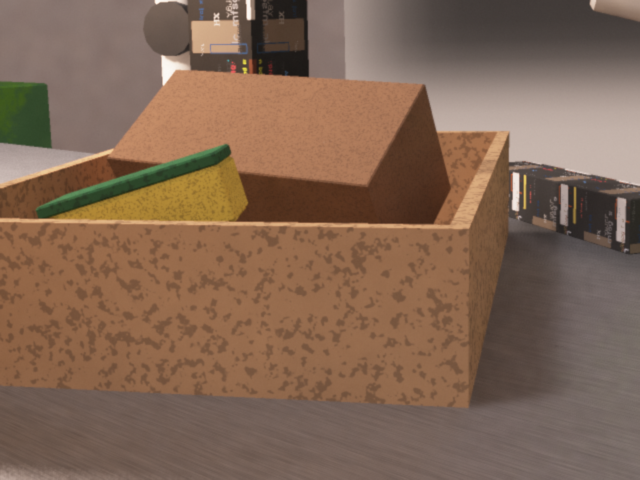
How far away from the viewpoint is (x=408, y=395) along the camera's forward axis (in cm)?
46.6

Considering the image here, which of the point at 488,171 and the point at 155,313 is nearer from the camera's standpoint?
the point at 155,313

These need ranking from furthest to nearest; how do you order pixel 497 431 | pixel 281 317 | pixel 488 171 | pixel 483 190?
pixel 488 171, pixel 483 190, pixel 281 317, pixel 497 431

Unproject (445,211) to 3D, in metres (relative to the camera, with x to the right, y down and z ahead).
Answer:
(0.092, -0.021, 0.825)

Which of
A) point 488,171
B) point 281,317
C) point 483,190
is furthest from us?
point 488,171

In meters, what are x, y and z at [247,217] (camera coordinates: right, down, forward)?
(-0.042, -0.013, 0.657)

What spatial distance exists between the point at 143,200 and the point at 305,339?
10.5cm

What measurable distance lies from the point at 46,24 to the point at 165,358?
406.4 cm

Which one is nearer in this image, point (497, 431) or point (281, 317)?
point (497, 431)

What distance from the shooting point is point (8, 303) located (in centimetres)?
49.6

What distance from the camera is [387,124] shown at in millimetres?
624

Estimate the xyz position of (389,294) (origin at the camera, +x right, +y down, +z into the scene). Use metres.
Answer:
(0.028, 0.022, 0.459)

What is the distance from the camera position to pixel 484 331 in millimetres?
560

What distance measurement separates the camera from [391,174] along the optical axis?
617 millimetres

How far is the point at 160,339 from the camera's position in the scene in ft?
1.589

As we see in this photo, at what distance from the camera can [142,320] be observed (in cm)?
48.4

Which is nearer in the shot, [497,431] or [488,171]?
[497,431]

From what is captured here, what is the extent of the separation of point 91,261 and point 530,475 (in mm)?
208

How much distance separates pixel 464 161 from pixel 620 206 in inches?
4.81

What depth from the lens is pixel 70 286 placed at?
1.601 ft

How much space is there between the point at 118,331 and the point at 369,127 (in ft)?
0.681

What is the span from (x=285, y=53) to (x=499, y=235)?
0.307 m

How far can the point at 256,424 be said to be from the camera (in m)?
0.449
